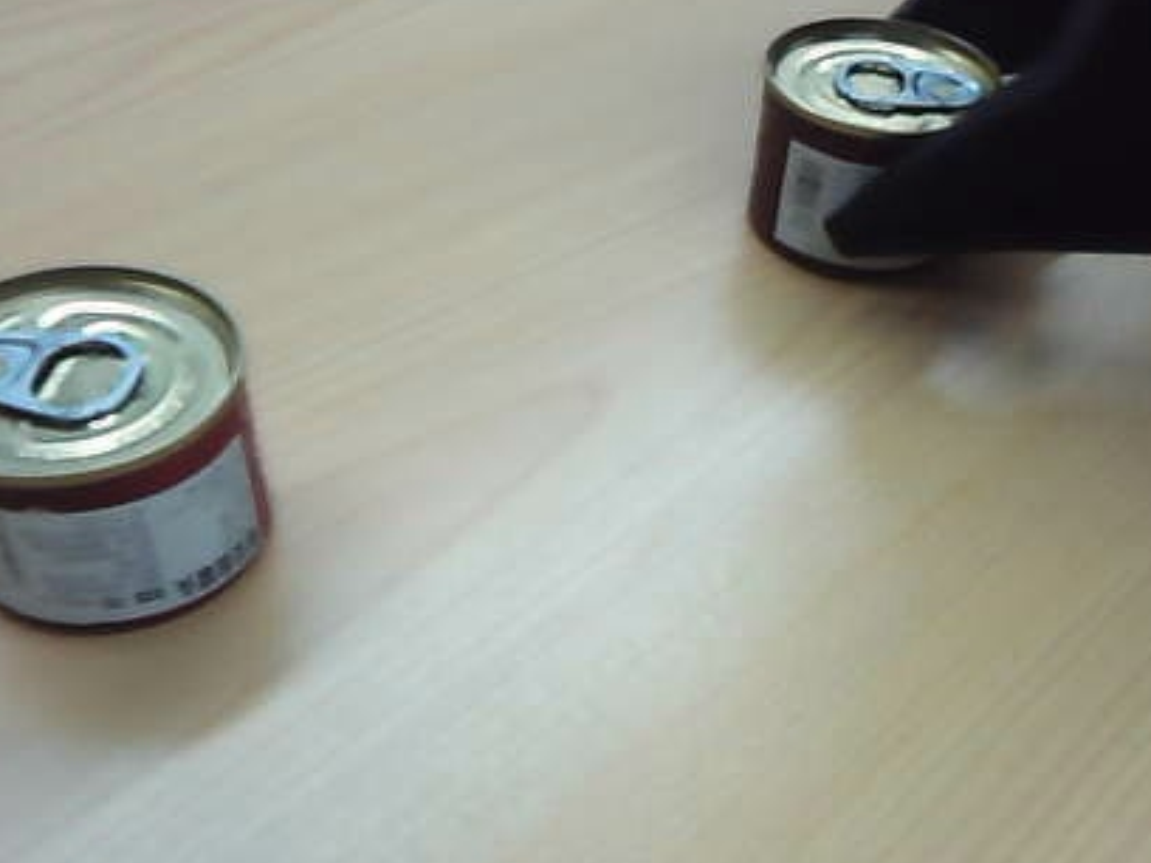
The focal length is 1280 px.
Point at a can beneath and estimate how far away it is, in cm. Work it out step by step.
Location: (71, 401)
Edge pixels: (45, 270), (107, 623)
Apparent size = √((107 − 45)² + (623 − 270)²) = 358 px
Actual size ≈ 6.2 cm
Distance from the camera = focal length × actual size ÷ apparent size = 1280 × 6.2 ÷ 358 = 22.2 cm
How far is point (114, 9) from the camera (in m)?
0.376
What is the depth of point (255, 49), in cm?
36.6
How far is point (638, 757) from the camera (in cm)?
21.0
